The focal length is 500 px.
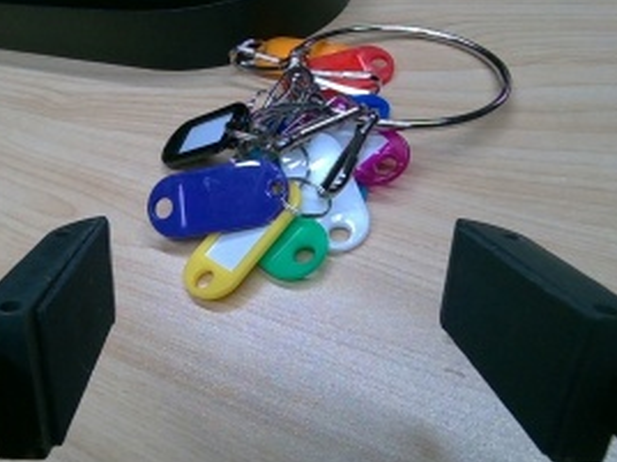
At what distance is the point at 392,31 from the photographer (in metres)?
0.24

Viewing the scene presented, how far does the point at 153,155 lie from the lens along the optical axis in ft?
0.64

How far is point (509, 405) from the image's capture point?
0.278 feet

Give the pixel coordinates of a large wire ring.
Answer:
[440,79]

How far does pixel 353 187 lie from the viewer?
0.17 m

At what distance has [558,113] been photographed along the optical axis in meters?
0.19

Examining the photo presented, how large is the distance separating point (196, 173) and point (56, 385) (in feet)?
0.33

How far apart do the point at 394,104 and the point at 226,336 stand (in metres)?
0.12

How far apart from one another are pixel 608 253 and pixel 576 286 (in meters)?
0.09

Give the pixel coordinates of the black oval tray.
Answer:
(141, 26)

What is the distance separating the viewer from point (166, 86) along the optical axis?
0.751ft

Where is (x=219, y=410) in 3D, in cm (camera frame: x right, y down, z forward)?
(-2.3, 4.6, 12.7)

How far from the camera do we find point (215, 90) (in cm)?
22.3

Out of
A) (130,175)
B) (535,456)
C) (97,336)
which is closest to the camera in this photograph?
(97,336)

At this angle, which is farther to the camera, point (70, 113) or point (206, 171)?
point (70, 113)

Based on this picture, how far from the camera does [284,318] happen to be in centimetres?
14.3

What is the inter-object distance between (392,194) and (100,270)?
0.11 m

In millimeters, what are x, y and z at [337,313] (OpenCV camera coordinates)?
(8, 23, 144)

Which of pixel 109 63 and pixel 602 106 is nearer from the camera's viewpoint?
pixel 602 106
